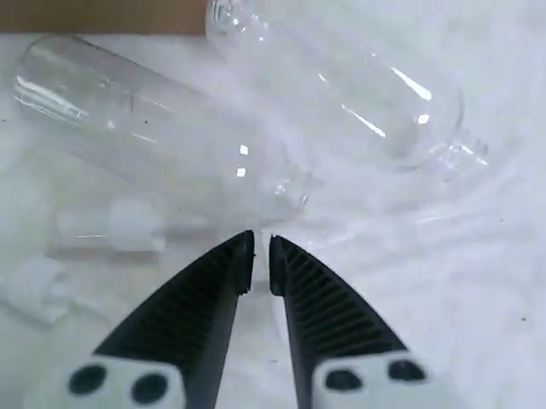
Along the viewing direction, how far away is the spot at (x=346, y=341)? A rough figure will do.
9 cm.
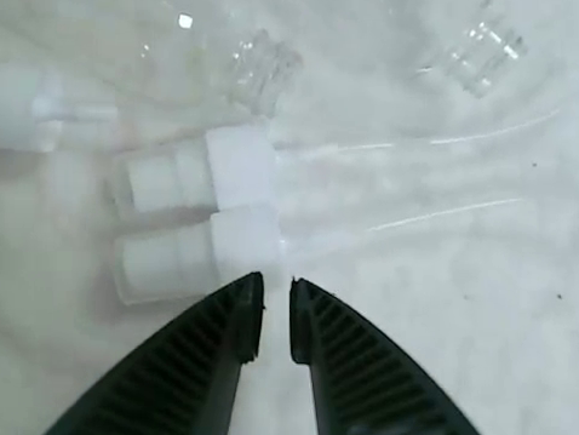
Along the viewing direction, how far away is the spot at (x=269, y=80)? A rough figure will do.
17 cm.
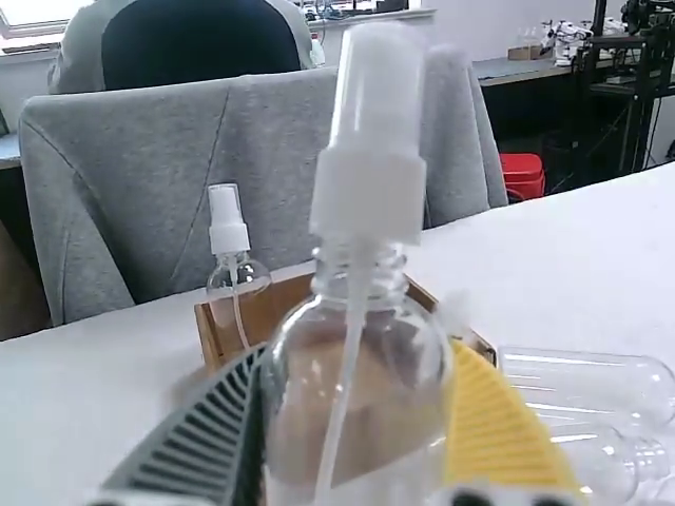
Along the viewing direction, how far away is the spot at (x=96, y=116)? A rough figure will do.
42 cm.
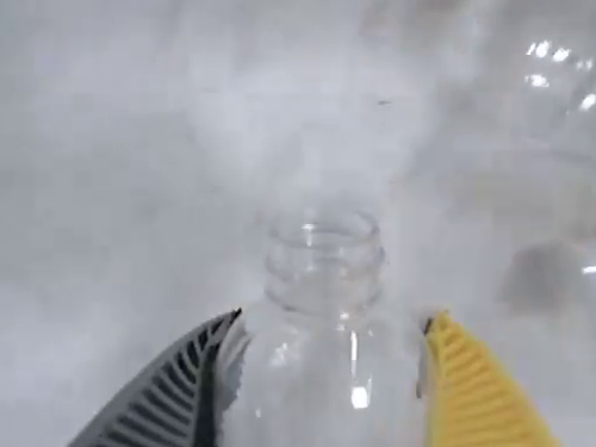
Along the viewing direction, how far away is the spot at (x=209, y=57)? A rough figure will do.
15 cm.
